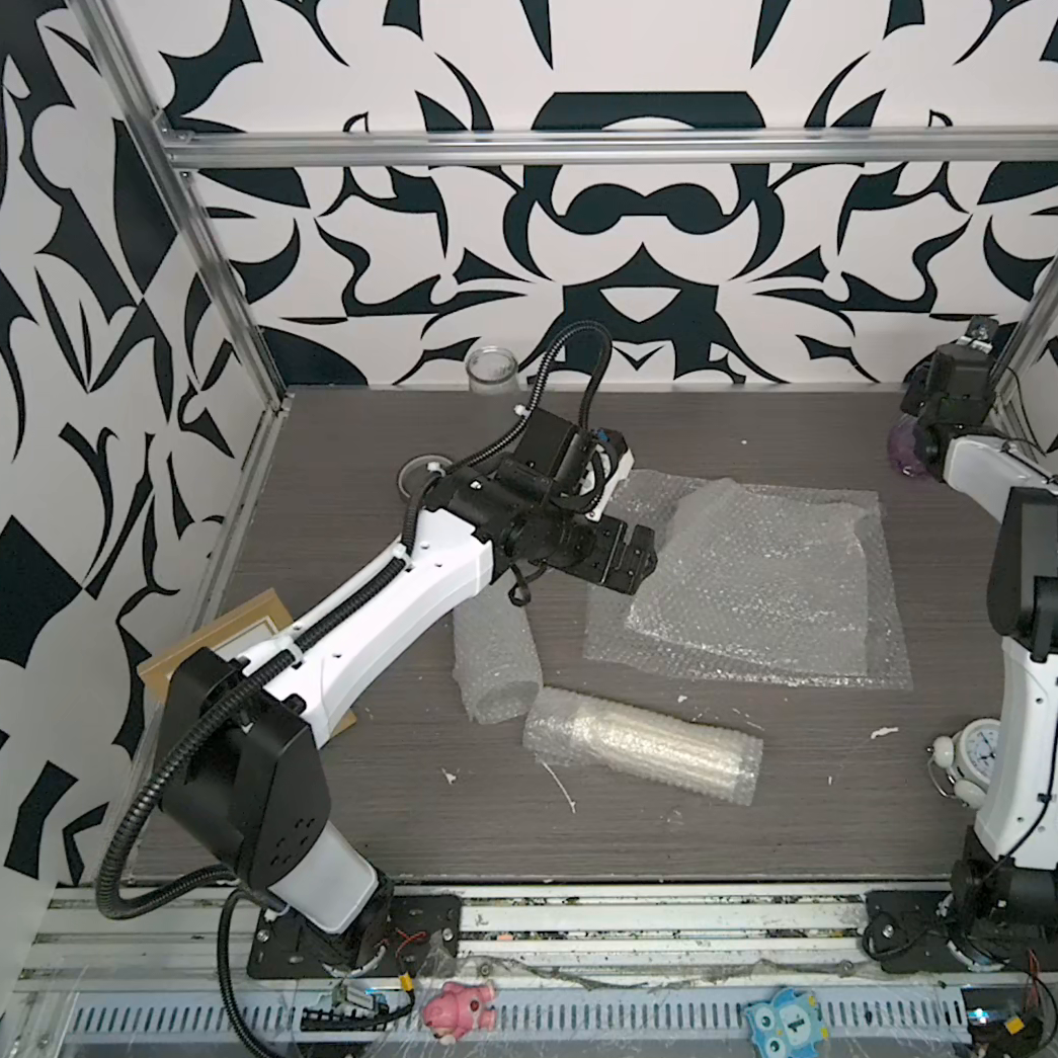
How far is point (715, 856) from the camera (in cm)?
80.7
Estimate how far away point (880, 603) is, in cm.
97.8
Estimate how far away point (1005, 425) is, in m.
1.253
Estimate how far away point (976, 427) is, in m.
0.851
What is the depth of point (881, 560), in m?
1.003
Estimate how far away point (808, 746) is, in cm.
88.1
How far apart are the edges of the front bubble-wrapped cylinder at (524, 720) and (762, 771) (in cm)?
25.7
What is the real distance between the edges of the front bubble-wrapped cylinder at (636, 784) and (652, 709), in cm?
8.0
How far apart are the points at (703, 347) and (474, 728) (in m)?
0.671
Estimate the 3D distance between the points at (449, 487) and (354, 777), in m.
0.470
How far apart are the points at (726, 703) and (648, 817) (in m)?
0.161
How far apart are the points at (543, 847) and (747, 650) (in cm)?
32.6
